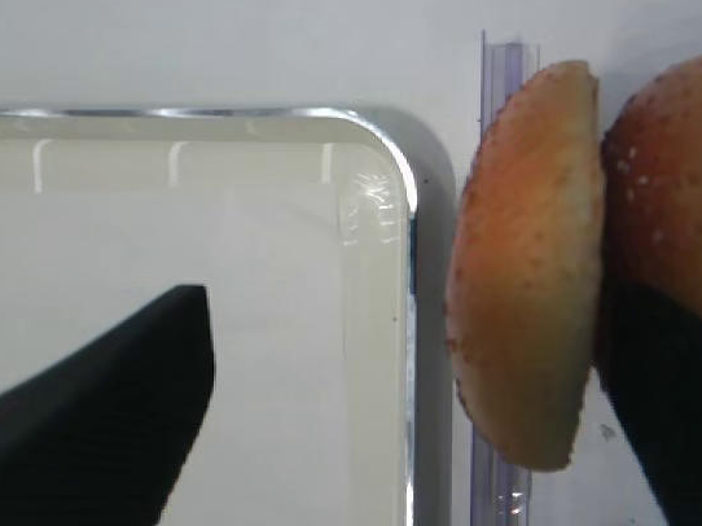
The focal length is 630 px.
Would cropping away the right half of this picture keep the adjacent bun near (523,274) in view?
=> No.
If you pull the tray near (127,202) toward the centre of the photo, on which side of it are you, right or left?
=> Right.
